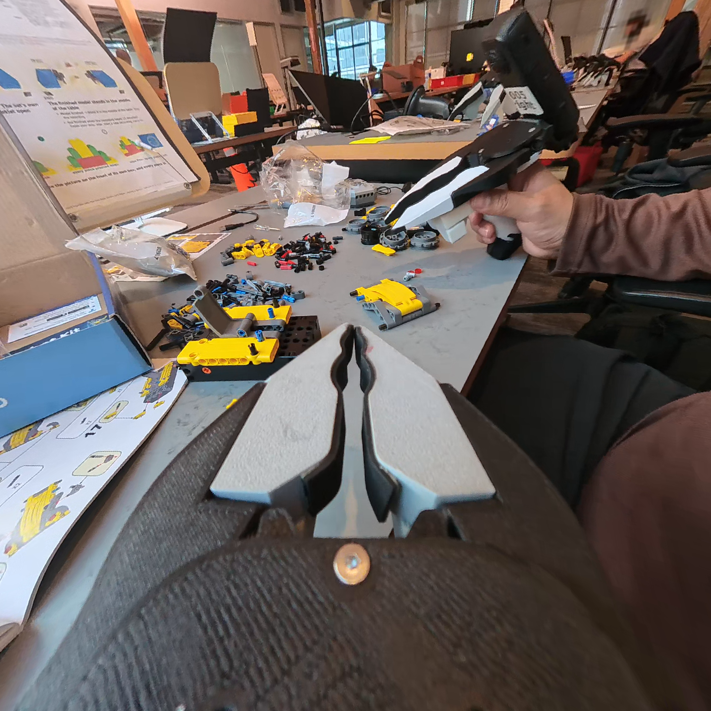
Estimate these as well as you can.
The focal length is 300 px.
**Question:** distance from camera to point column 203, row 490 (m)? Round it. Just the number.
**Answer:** 0.06

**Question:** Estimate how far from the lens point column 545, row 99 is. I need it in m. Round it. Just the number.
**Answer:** 0.26

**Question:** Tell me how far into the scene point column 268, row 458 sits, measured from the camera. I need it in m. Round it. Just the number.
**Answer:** 0.07

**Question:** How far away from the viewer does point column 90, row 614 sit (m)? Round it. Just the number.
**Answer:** 0.05

